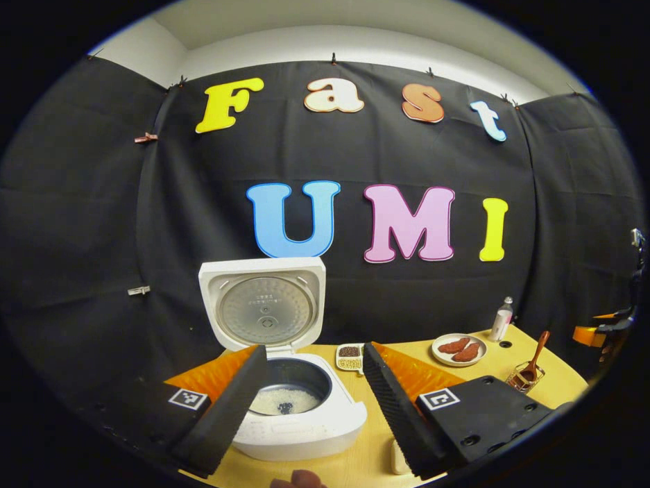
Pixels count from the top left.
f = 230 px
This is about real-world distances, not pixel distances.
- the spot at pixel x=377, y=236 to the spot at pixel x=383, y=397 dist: 27 inches
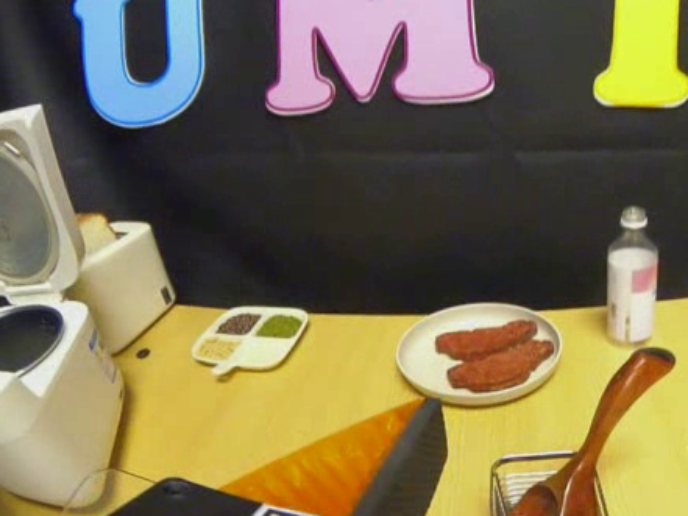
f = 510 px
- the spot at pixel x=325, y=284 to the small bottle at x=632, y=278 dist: 21 inches
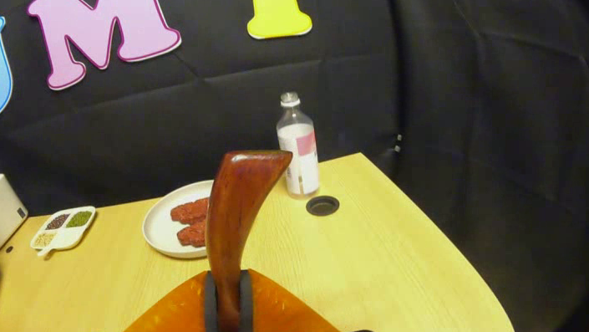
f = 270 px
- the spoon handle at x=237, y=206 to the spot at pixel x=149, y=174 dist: 23 inches
